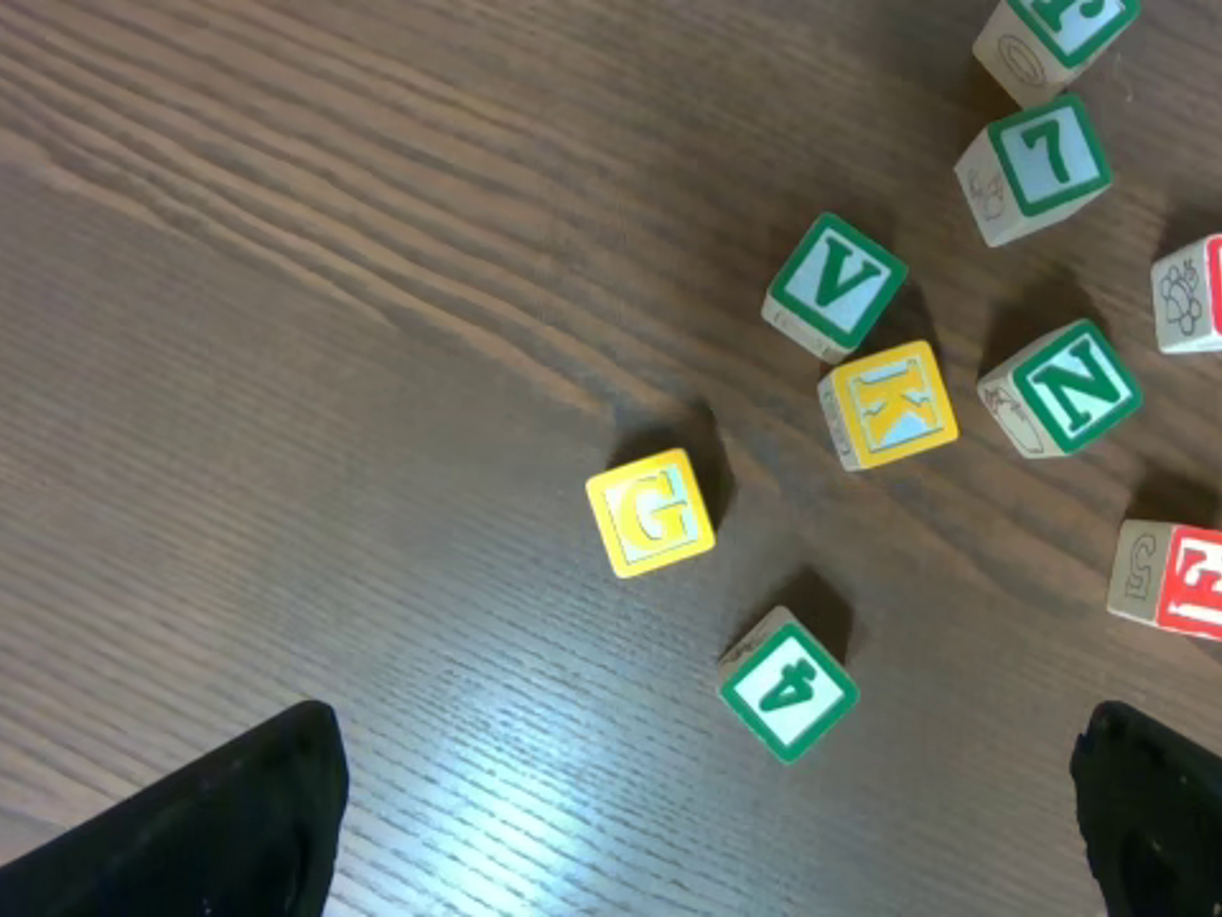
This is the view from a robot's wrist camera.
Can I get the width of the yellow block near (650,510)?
2.9 centimeters

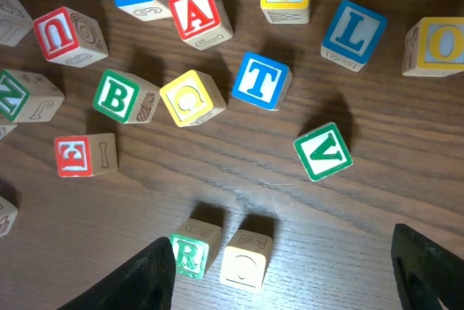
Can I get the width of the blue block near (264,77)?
3.2 centimeters

